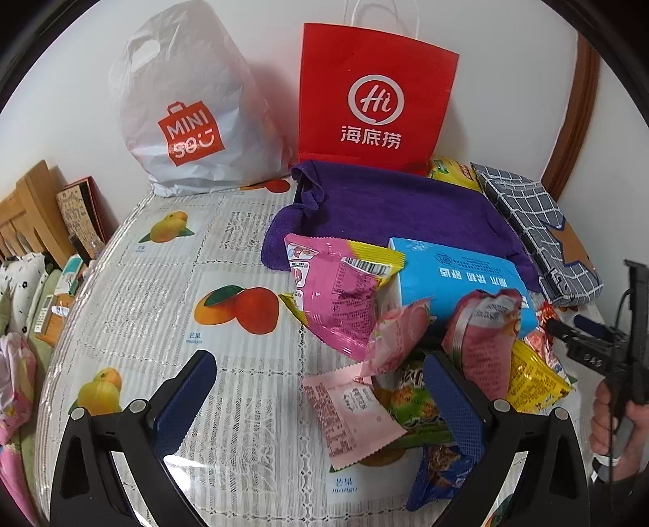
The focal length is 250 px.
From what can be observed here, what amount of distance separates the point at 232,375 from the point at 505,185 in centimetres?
58.4

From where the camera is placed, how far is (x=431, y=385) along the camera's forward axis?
9.7 centimetres

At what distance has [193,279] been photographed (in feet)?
0.792

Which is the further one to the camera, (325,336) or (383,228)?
(383,228)

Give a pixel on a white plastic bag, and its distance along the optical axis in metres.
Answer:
(187, 118), 0.254 metres

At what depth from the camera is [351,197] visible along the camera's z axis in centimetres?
36.3

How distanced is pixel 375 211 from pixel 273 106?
28.3 centimetres

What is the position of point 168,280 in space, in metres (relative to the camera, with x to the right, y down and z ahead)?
(-0.166, -0.001, 0.238)

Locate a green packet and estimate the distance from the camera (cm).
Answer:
[413, 401], 14.8 cm

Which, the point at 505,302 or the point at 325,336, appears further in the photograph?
the point at 325,336

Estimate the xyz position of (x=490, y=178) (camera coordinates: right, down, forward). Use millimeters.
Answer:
(320, -194, 359)

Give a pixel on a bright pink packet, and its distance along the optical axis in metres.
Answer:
(345, 292), 0.175 metres

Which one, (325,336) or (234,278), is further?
(234,278)

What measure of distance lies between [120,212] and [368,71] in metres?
0.690

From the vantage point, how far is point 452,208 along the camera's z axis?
1.230 ft

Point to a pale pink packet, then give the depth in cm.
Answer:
(348, 410), 15.4 cm

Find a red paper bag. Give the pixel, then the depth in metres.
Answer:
(373,97), 0.286 metres

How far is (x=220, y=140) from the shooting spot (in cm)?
28.9

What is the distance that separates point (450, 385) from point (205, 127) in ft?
1.257

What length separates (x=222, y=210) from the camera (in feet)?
1.063

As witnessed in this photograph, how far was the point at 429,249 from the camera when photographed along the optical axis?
0.207 meters

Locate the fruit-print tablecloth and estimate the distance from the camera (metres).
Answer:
(170, 292), 0.228 metres

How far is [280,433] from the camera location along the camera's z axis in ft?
0.509
